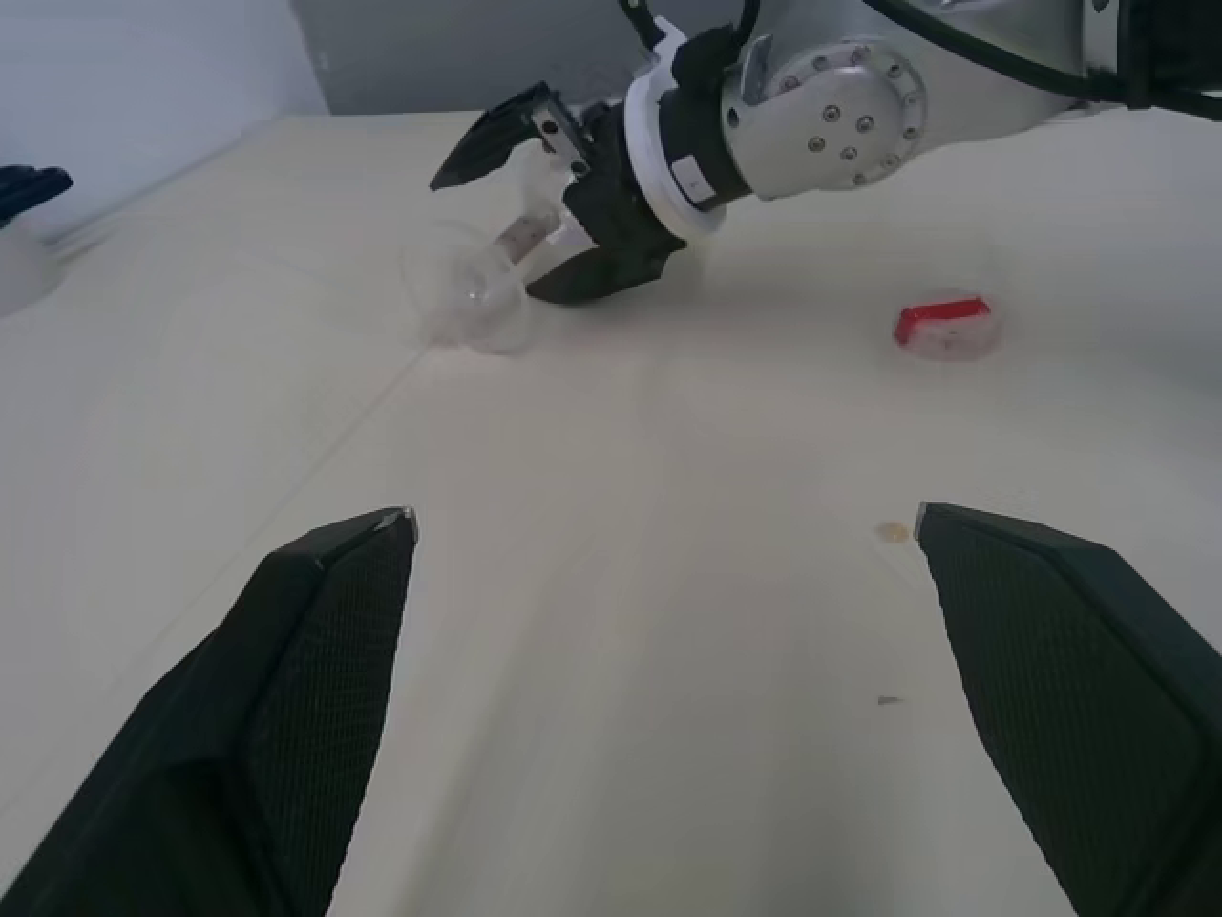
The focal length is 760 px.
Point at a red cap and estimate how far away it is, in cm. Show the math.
Position in the image: (948, 323)
Opposite edges: (940, 300), (950, 360)
Size in the image = sqrt((950 - 940)^2 + (360 - 300)^2) = 61 px
Physical size: about 2.4 cm
Depth = focal length * physical size / size in the image = 760 * 2.4 / 61 = 29.9 cm
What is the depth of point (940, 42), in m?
0.220
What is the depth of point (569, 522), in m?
0.257
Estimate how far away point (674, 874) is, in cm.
16.9
